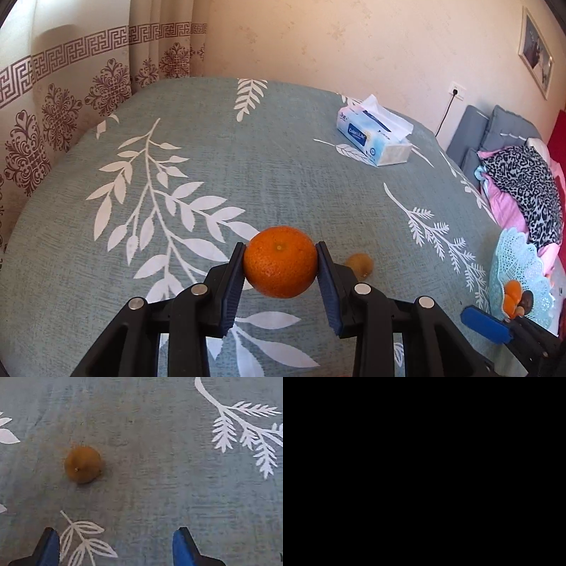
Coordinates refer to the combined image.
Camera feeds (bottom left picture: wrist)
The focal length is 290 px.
(1) Any idea how wide the brownish kiwi-like fruit at (82, 464) is? I need it in centimetres. Round it. Digits only.
Solution: 3
(2) Say the depth of the brownish kiwi-like fruit at (82, 464). I need it in centimetres. Round it. Digits only.
Solution: 21
